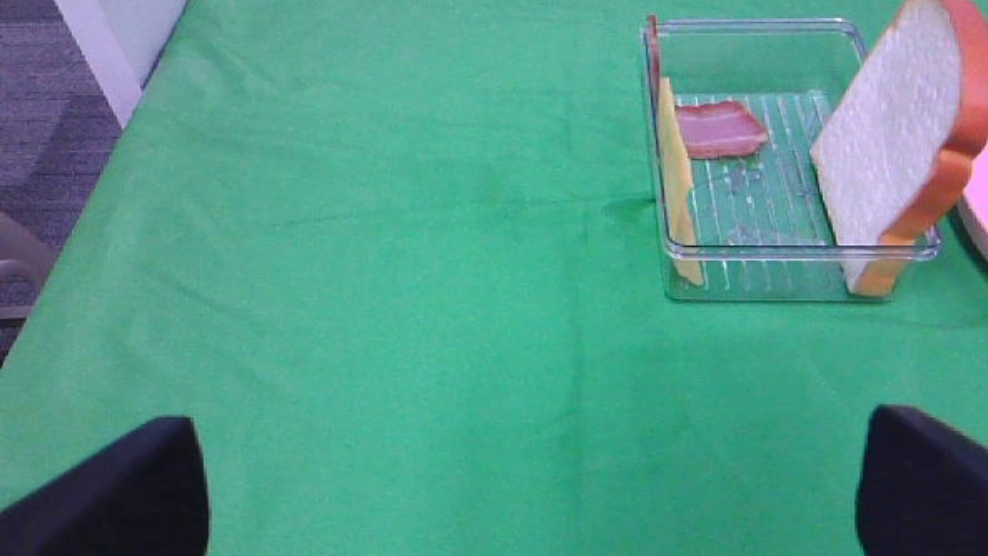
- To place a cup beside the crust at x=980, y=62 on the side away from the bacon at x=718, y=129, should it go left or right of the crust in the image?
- right
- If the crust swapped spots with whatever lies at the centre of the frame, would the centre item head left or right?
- right
